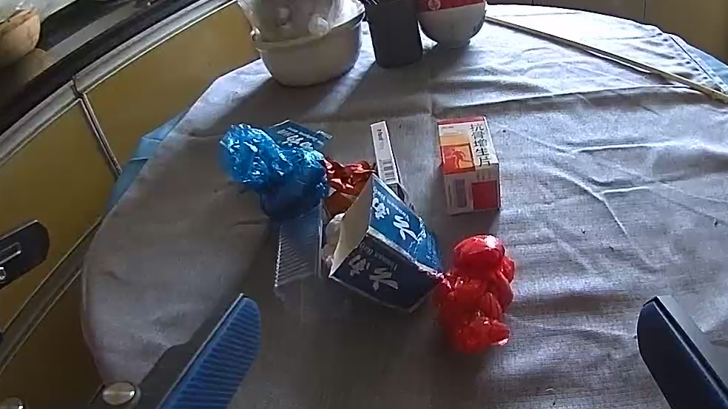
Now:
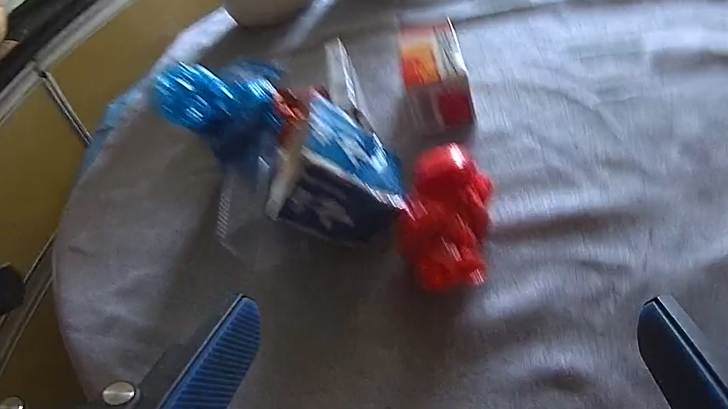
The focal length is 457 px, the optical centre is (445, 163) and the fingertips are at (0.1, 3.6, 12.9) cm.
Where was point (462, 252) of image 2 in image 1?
[491, 321]
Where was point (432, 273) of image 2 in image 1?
[466, 337]
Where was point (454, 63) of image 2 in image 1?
[487, 154]
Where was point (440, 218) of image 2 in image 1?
[474, 292]
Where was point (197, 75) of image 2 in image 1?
[258, 138]
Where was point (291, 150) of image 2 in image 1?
[347, 220]
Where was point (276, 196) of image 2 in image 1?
[331, 258]
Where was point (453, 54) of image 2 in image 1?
[486, 146]
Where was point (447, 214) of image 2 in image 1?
[481, 289]
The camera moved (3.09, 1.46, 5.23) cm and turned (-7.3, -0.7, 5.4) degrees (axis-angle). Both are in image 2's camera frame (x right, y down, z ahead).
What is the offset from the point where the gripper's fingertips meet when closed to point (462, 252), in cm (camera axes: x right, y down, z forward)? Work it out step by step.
Match in image 1: (491, 321)
Lens distortion: too large to triangulate
Depth: about 23.0 cm
Right of the camera = (x - centre x) * depth / focal length = (462 - 445) * 23.0 / 457 = 0.9 cm
Down from the camera = (y - centre y) * depth / focal length = (252 - 163) * 23.0 / 457 = 4.5 cm
From the fingertips = (right, down, depth) - fingertips = (0.9, 4.5, 23.0) - (0.1, 3.6, 12.9) = (0.8, 0.9, 10.1) cm
Is that point where the fingertips would close? no
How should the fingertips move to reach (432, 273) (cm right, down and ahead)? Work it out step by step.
Match in image 1: (466, 337)
Lens distortion: small
With the camera's turn undone = (466, 337) rotated by (7.3, 0.7, -5.4) degrees = (484, 270)
Disparity in x = 484 - 432 = 52 px
Pixels from centre = 484 - 445 = 39 px
Depth = (focal length * move right - pixels from centre * move ahead) / disparity = (457 * 3.09 - 39 * 5.23) / 52 = (1412.13 - 203.97) / 52 = 1208.16 / 52 = 23.2 cm
Right of the camera = (x - centre x) * depth / focal length = (432 - 445) * 23.2 / 457 = -0.7 cm
Down from the camera = (y - centre y) * depth / focal length = (273 - 163) * 23.2 / 457 = 5.6 cm
From the fingertips = (right, down, depth) - fingertips = (-0.7, 5.6, 23.2) - (0.1, 3.6, 12.9) = (-0.8, 2.0, 10.3) cm
Is that point where the fingertips would close? no
